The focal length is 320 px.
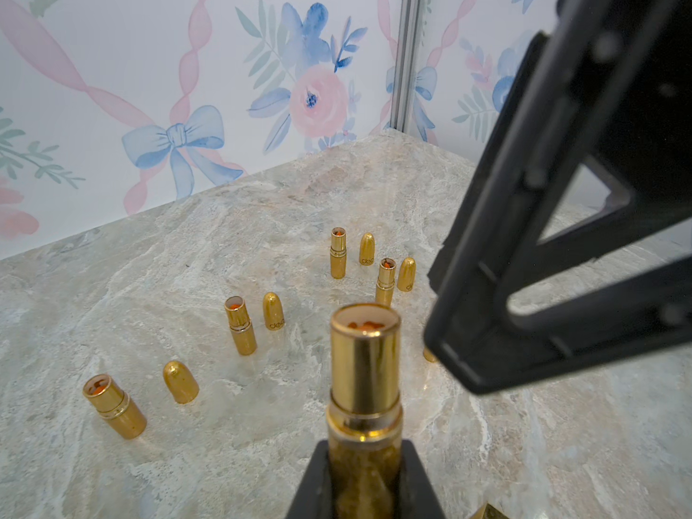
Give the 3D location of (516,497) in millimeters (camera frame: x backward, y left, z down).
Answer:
(-222, -127, 166)

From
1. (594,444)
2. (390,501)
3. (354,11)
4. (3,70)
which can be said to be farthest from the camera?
(354,11)

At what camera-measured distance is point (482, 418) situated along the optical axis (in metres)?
0.265

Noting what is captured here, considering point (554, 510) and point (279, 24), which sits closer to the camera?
point (554, 510)

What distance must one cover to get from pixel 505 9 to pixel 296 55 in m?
0.371

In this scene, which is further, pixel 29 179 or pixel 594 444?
pixel 29 179

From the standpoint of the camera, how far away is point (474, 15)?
590 mm

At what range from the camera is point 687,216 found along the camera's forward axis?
0.291 ft

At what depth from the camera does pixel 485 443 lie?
0.250 m

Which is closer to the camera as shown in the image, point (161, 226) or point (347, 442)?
point (347, 442)

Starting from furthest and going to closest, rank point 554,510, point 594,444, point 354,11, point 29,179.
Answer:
1. point 354,11
2. point 29,179
3. point 594,444
4. point 554,510

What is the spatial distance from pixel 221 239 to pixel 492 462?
38.9cm

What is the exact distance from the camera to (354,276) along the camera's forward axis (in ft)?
1.300

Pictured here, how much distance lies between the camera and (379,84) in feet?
2.337

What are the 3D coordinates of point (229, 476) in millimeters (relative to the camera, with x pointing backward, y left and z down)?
(-235, 85, 150)

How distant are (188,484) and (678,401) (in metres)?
0.434

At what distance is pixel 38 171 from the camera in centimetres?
41.1

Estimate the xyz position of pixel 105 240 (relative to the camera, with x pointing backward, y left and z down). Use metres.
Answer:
(-0.434, 0.310, -0.023)

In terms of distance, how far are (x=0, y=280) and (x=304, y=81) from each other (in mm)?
497

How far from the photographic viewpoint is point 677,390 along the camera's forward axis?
0.285 m

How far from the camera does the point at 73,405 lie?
0.276 meters

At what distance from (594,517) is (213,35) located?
64.8cm

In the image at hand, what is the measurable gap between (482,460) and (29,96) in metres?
0.573
